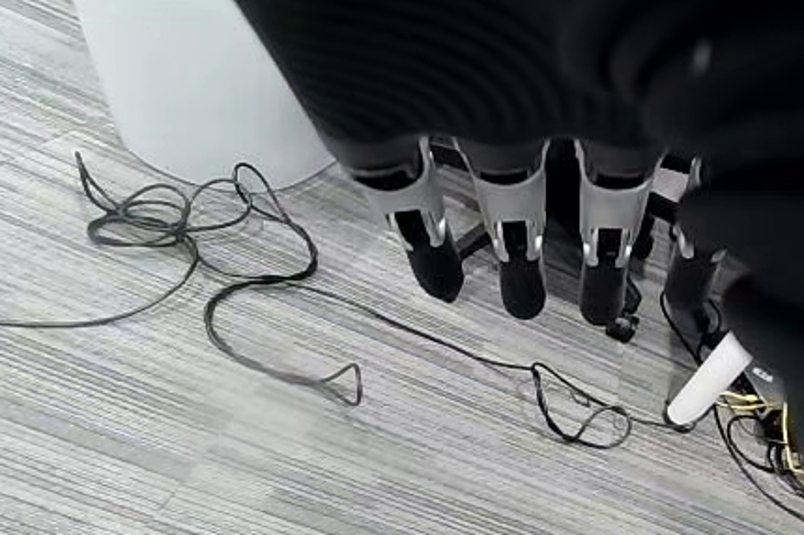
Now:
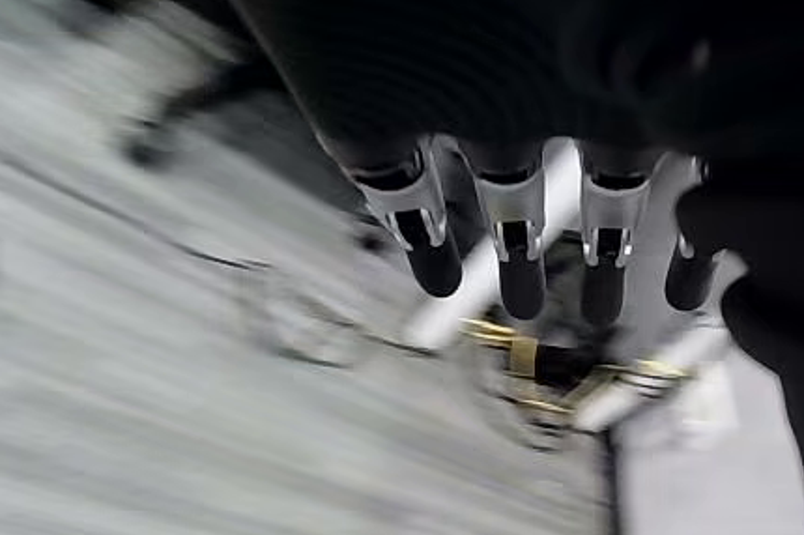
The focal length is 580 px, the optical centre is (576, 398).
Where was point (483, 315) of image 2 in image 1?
[731, 387]
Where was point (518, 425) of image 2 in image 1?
[782, 496]
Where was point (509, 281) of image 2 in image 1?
on the gripper
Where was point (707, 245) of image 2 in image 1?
on the gripper
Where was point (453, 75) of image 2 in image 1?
on the gripper
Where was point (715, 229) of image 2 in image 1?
on the gripper
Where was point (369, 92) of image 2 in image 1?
on the gripper
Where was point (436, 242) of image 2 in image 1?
on the gripper
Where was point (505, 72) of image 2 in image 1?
on the gripper
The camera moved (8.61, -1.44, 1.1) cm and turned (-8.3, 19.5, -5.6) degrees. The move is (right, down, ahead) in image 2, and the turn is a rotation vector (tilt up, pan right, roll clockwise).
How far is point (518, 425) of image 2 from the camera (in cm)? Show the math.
Match in image 1: (782, 496)
Lens distortion: small
With the camera's turn undone = (782, 496) rotated by (8.3, -19.5, 5.6) degrees = (569, 416)
Parallax in x = 569 - 518 = 51 px
Pixels from centre = 569 - 576 = -7 px
Depth = (focal length × move right - pixels from centre × move ahead) / parallax = (580 × 8.61 - (-7) × 1.1) / 51 = (4993.8 - (-7.7)) / 51 = 5001.5 / 51 = 98.1 cm
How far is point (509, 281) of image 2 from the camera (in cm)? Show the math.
Match in image 1: it moves with the camera, so can't triangulate
Depth ≈ 15.8 cm
